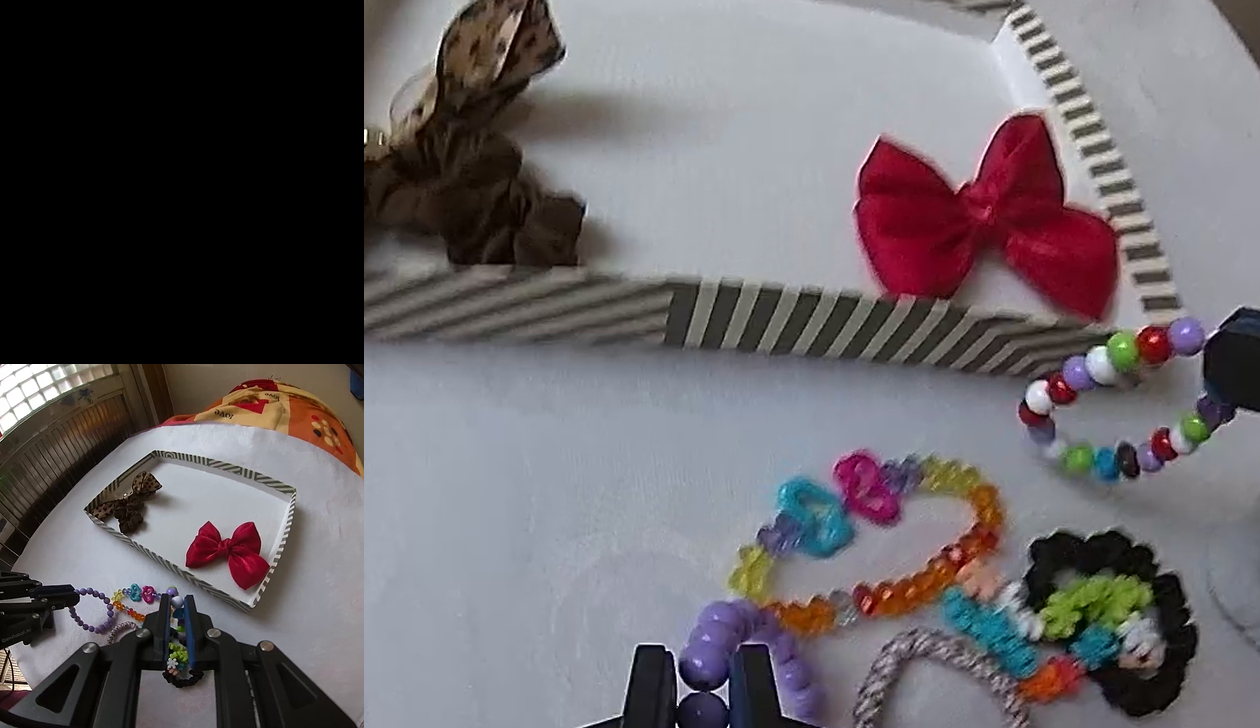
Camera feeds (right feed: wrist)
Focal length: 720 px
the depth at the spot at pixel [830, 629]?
18.3 centimeters
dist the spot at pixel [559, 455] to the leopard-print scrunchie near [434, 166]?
11.1 centimeters
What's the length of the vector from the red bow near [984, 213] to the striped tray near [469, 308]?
17.7 centimeters
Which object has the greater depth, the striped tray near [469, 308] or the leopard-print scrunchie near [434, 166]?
the leopard-print scrunchie
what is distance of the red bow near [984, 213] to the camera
25.6 centimeters
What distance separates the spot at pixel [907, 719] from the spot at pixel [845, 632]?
3.0 centimeters
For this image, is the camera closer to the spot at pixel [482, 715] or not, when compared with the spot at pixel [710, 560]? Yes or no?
yes
